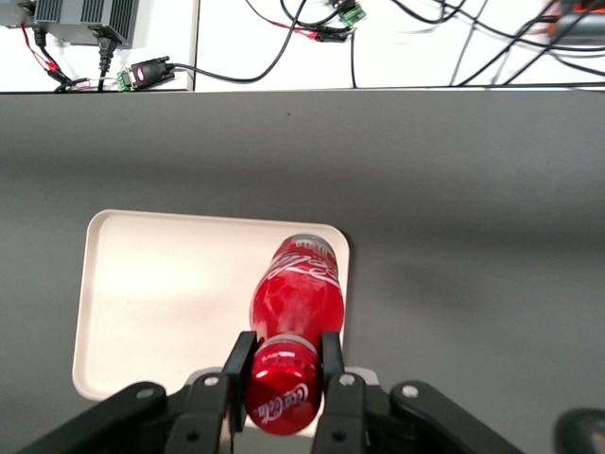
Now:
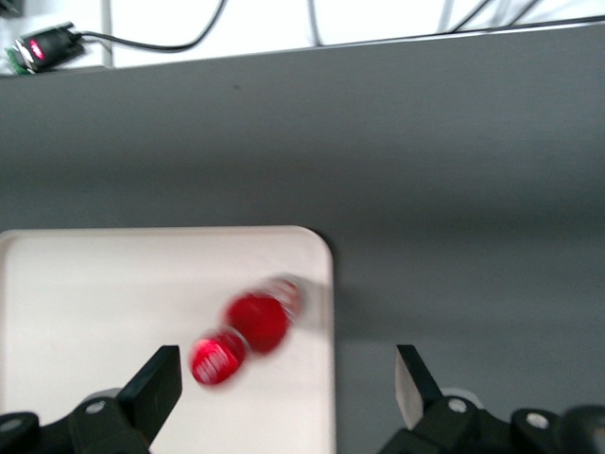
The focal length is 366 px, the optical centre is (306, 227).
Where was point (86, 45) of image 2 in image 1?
[176, 74]
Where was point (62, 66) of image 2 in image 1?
[156, 88]
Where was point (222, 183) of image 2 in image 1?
[271, 186]
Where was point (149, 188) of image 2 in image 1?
[214, 186]
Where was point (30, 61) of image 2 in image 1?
[134, 82]
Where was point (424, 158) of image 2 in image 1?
[429, 181]
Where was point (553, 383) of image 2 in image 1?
[515, 365]
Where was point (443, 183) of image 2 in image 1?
[442, 202]
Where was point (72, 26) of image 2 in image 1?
[168, 58]
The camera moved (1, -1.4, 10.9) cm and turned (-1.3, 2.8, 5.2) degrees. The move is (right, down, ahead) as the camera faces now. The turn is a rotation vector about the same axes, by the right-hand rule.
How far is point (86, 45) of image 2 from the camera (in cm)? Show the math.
Match in image 1: (176, 74)
Lens distortion: small
With the camera's turn undone = (176, 74) rotated by (1.3, -2.8, -5.2) degrees = (140, 75)
Parallax in x = 140 - 86 = 54 px
Pixels from centre = 140 - 306 = -166 px
Depth = (focal length * move right - pixels from centre * move ahead) / parallax = (366 * 1 - (-166) * 10.9) / 54 = (366 - (-1809.4)) / 54 = 2175.4 / 54 = 40.3 cm
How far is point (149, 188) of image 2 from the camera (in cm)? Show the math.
Match in image 1: (214, 186)
Lens distortion: small
With the camera's turn undone = (214, 186) rotated by (1.3, -2.8, -5.2) degrees = (191, 186)
Parallax in x = 191 - 149 = 42 px
Pixels from centre = 191 - 306 = -115 px
Depth = (focal length * move right - pixels from centre * move ahead) / parallax = (366 * 1 - (-115) * 10.9) / 42 = (366 - (-1253.5)) / 42 = 1619.5 / 42 = 38.6 cm
